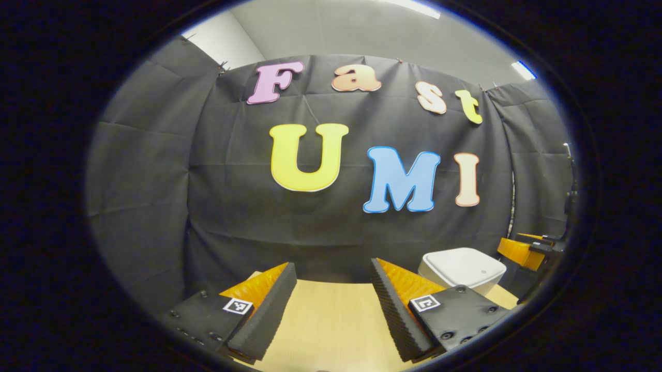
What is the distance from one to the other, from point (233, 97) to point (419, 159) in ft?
3.813

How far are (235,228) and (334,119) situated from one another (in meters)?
0.784

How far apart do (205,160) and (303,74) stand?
775 mm

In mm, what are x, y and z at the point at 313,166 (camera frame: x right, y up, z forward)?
(-81, 128, 745)

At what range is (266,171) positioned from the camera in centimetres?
74.9

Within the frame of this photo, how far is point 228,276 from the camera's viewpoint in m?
0.692

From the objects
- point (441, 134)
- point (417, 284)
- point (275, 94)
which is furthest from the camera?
point (275, 94)

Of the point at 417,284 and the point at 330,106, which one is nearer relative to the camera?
the point at 417,284

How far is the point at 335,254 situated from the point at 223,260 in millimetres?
625

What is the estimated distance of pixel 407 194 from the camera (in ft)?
2.317

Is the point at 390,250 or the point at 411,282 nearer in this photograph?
the point at 411,282

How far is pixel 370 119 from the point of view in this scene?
686mm

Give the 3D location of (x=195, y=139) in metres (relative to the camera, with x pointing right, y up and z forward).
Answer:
(-0.842, 0.362, 0.723)

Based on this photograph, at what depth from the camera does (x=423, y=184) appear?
700mm

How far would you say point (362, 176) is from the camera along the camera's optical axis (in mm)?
737

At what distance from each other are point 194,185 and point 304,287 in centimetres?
85.4

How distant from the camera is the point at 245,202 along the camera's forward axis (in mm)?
729

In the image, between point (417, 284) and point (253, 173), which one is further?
point (253, 173)

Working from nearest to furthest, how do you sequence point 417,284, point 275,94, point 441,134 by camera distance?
point 417,284, point 441,134, point 275,94

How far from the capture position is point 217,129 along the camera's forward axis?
2.439ft

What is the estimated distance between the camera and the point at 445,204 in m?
0.701

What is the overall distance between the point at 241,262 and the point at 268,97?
1022 millimetres

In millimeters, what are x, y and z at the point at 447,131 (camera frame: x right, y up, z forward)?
(551, 320, 592)
